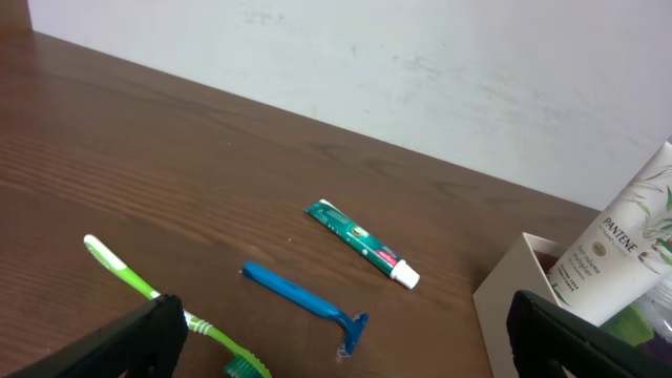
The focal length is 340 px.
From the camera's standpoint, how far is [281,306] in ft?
0.920

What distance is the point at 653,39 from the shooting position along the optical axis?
0.492 metres

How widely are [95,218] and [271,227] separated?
155 millimetres

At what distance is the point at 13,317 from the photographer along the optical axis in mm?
216

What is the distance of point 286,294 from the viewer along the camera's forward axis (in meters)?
0.280

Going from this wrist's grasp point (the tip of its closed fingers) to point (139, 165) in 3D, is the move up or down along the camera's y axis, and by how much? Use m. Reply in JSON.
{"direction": "up", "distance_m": 0.060}

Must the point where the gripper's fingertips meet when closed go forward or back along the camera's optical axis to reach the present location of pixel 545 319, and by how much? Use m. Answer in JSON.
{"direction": "back", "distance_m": 0.017}

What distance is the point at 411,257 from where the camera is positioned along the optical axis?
0.379 meters

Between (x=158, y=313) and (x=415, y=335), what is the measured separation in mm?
257

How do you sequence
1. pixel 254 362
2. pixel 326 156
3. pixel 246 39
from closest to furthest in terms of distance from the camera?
1. pixel 254 362
2. pixel 326 156
3. pixel 246 39

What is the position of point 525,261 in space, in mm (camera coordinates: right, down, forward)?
(159, 61, 288)

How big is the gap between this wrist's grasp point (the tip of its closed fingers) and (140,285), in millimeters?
224

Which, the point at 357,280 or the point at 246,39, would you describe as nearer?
the point at 357,280

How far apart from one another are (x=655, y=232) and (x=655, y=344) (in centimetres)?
9.3

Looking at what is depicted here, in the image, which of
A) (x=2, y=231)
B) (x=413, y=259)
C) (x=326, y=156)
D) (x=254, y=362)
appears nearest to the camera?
(x=254, y=362)

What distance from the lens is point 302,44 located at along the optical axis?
21.38 inches

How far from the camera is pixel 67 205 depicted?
299 millimetres

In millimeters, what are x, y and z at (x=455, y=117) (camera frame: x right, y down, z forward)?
(199, -124, 582)

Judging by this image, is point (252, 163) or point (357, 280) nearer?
point (357, 280)

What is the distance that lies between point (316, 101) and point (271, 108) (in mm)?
80

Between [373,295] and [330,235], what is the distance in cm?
8.2

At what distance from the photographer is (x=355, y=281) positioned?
32.6cm

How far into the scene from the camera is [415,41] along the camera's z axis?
52.4 cm

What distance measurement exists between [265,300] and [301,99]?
39.8 centimetres

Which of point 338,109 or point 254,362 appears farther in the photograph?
point 338,109

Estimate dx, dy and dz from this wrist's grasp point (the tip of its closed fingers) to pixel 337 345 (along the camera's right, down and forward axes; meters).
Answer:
(0.000, 0.088, 0.170)

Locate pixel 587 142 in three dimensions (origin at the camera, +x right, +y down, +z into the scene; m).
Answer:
(0.428, -0.082, 0.581)
